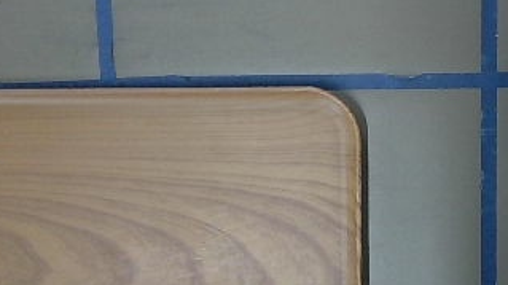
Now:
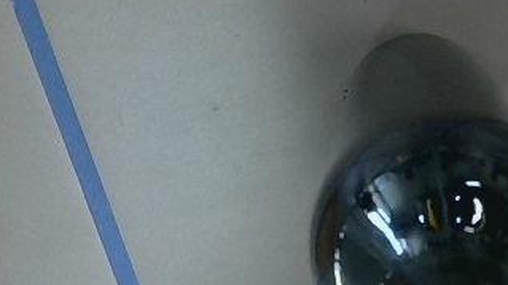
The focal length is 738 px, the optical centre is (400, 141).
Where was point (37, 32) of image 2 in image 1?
[490, 199]
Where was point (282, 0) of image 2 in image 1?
out of view
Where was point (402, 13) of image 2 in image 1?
out of view
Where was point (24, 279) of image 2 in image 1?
out of view
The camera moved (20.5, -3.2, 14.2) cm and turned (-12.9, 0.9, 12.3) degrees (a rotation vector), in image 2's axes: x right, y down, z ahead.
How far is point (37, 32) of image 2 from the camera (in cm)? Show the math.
Same point in image 1: (490, 199)
Lens distortion: small
Without the rotation = (490, 199) rotated by (12.9, -0.9, -12.3) degrees = (472, 14)
Shift in x = 472 - 37 = 435 px
Pixels from centre = 472 - 400 = 72 px
Depth = (focal length × move right - pixels from centre × move ahead) / shift = (738 × 20.5 - 72 × 14.2) / 435 = (15129 - 1022.4) / 435 = 14106.6 / 435 = 32.4 cm
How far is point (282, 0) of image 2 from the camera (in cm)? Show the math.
Same point in image 1: out of view, so can't triangulate
Depth by eye ≈ 32.4 cm
